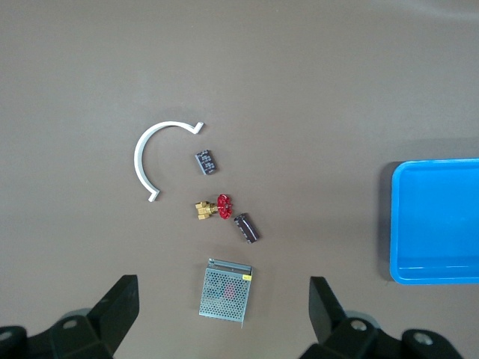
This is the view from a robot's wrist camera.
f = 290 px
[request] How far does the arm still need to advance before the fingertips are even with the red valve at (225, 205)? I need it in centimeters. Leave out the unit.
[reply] 42.9
